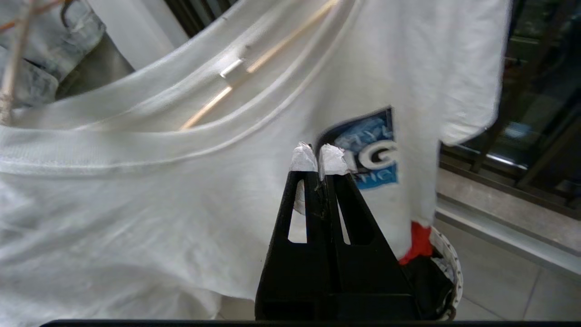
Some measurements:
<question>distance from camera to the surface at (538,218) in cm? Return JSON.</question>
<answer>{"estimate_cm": 82.3}</answer>
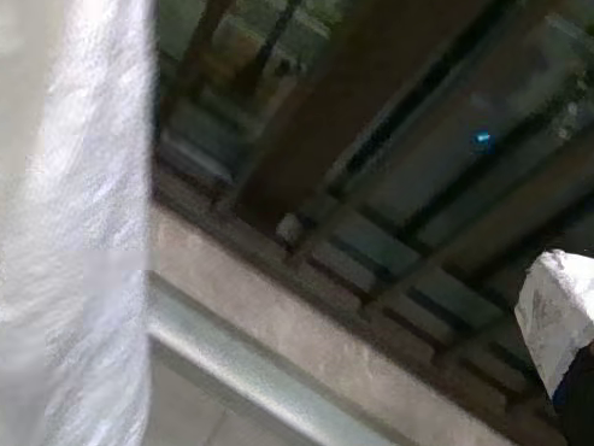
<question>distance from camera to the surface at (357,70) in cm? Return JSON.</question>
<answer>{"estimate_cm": 84.7}</answer>
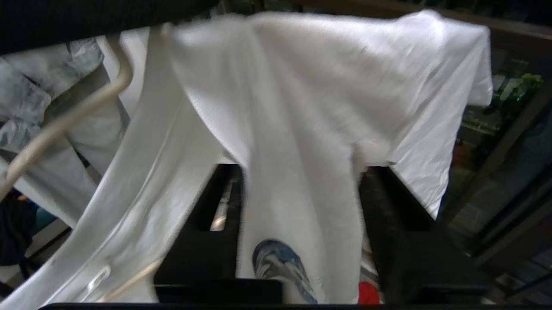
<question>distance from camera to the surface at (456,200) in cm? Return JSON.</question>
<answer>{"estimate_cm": 73.0}</answer>
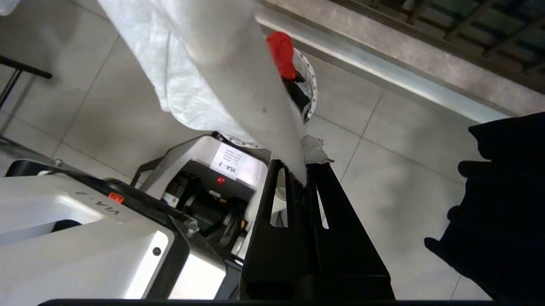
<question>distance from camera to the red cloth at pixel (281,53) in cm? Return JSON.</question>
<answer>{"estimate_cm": 77.3}</answer>
